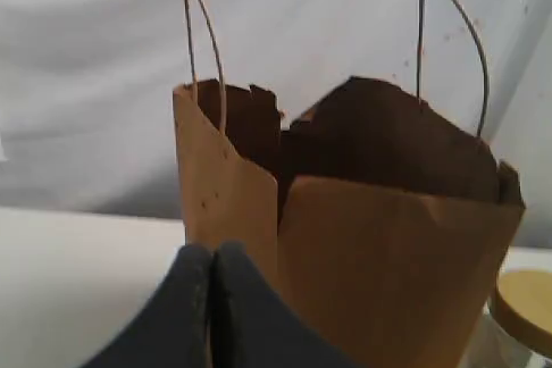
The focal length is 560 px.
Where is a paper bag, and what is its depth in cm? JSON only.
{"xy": [377, 212], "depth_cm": 32.9}
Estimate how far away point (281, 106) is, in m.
0.859
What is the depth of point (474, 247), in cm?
32.9
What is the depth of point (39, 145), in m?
0.862
